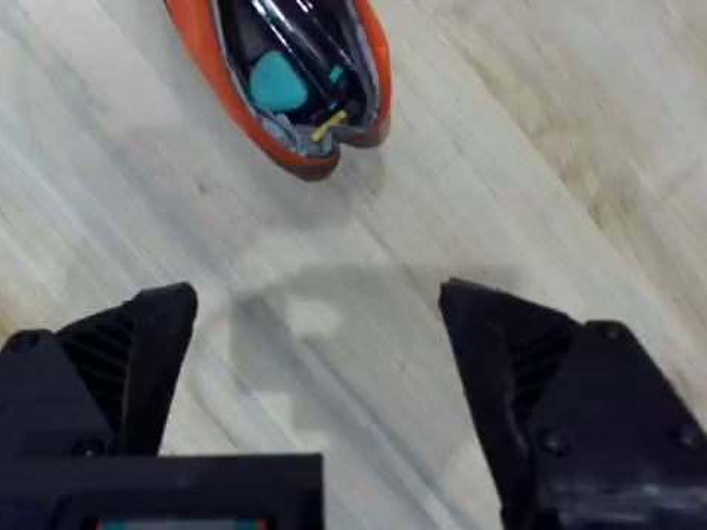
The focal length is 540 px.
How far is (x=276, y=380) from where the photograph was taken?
406 mm

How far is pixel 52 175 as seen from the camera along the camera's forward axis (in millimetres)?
386

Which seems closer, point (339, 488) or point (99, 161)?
point (99, 161)

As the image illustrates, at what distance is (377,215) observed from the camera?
0.405 metres

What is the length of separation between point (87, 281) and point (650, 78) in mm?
446

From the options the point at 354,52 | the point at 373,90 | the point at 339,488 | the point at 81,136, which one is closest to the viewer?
the point at 373,90

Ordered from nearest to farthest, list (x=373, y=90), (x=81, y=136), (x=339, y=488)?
1. (x=373, y=90)
2. (x=81, y=136)
3. (x=339, y=488)

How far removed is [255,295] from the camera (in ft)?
1.318

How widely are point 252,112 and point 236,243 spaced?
0.119 metres

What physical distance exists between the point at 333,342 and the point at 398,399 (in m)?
0.066

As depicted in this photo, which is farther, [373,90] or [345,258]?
[345,258]

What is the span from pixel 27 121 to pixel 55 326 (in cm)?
15.5

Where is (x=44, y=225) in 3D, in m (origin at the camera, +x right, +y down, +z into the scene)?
(-0.231, -0.029, 0.387)

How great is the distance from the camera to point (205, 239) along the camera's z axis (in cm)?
39.7

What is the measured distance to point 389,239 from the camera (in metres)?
0.407

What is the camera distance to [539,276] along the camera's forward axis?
1.365 ft

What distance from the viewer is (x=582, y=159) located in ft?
1.357

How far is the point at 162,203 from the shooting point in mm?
393

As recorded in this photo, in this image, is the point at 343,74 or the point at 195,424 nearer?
the point at 343,74

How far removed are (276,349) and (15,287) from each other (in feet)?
0.662

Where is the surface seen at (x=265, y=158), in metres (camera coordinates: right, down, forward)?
(-0.066, -0.080, 0.397)

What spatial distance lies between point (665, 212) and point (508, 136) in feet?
0.429

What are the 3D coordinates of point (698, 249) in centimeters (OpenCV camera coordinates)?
(25.8, -1.2, 42.3)
